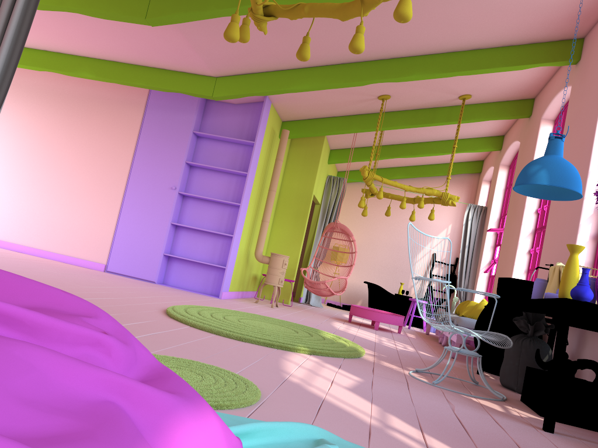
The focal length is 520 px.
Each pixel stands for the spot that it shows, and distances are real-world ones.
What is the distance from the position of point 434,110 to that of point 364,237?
185 inches

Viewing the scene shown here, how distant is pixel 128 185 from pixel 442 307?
7.54 metres

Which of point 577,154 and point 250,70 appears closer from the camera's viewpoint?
point 577,154

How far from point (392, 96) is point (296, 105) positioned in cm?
148

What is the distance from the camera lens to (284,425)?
1914 millimetres

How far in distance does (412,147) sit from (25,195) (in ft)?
23.2

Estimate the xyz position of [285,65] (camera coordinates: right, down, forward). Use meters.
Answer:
(-0.17, -2.13, 6.69)

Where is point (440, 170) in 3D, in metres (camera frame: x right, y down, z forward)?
(3.38, -1.42, 12.37)

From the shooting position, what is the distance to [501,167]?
1016cm

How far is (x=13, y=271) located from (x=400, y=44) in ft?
16.5

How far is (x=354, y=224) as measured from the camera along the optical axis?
12.7 m

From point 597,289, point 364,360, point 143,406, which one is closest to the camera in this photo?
point 143,406

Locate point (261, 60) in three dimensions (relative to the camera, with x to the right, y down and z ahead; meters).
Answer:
(-0.47, -2.13, 6.51)

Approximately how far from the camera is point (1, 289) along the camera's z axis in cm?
128

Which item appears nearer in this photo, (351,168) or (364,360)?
(364,360)

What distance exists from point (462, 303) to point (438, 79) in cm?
364

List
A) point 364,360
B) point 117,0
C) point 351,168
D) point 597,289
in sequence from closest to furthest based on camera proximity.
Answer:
1. point 597,289
2. point 364,360
3. point 117,0
4. point 351,168

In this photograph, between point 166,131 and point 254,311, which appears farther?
point 166,131

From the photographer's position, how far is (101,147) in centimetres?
797

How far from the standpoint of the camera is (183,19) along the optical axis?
4.97 metres

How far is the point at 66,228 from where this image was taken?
7.90 m

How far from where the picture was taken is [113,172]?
7.89 metres

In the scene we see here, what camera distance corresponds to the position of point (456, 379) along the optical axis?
4496 mm
